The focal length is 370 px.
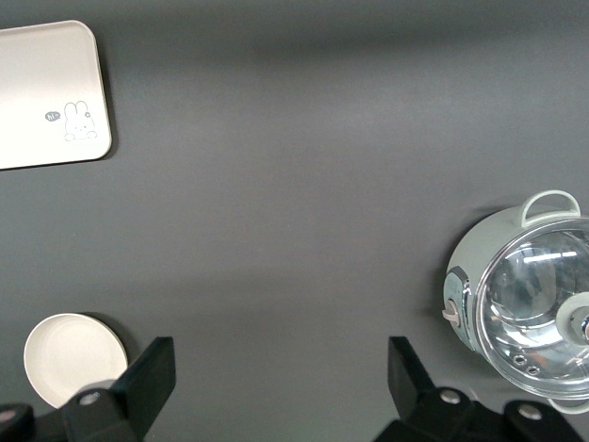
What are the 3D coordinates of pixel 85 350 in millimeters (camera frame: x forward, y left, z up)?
(683, 393, -242)

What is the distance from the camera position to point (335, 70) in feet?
1.856

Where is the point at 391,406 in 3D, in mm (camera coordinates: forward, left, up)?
(645, -173, -332)

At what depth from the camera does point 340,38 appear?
55.8 cm

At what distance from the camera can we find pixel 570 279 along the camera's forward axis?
0.517 metres

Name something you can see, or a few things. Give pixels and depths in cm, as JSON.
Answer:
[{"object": "tray", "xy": [46, 92], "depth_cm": 61.6}, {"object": "plate", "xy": [74, 360], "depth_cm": 68.9}]

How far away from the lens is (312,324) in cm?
63.5

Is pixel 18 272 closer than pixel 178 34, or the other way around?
pixel 178 34

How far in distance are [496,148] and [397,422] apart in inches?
22.73

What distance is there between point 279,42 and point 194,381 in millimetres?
609

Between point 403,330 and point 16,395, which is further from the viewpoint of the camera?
point 16,395

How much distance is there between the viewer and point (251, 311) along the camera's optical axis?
64.3cm

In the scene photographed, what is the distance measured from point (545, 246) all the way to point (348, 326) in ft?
1.064

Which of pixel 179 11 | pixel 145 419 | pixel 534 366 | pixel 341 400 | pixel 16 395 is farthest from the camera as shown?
pixel 16 395

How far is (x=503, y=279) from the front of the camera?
54.7 centimetres

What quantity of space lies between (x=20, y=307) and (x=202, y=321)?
1.169 ft

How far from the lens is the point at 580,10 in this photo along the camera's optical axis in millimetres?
519

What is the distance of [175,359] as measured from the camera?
67.3 centimetres
